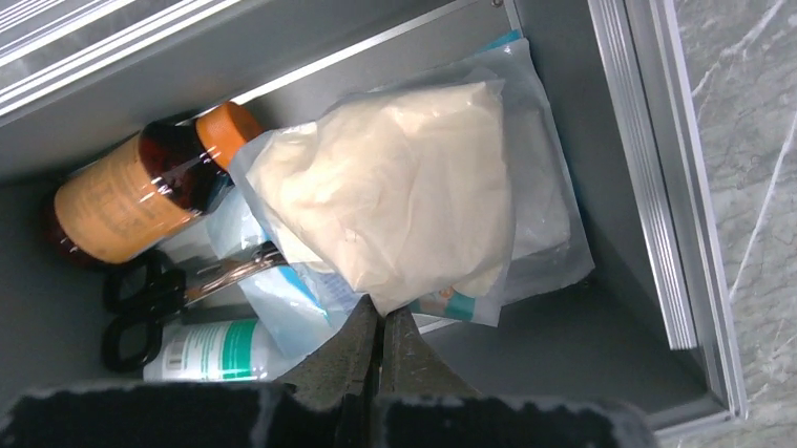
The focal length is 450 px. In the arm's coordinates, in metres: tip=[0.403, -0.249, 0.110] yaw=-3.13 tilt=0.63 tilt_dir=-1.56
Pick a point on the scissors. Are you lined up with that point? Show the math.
Scissors: pixel (164, 296)
Going straight down, the gripper lands at: (396, 243)
Offset right in the picture ≈ -0.116 m
Offset up in the picture ≈ -0.024 m
Picture right, in the arm's axes = (cos(yaw), sin(yaw)) = (cos(-3.13), sin(-3.13)) = (-1.000, -0.012)
Picture up, in the arm's axes = (-sin(yaw), cos(yaw)) = (0.012, -1.000)
Move = offset right × picture right + offset up × picture up = -0.116 × (-1.000, -0.012) + (-0.024) × (0.012, -1.000) = (0.116, 0.025) m
Target = tip + move = (0.403, -0.249) + (0.116, 0.025) = (0.519, -0.224) m
Distance to move = √(0.116² + 0.025²) = 0.119 m
Lined up (within 0.02 m)? 0.119 ≥ 0.02, so no
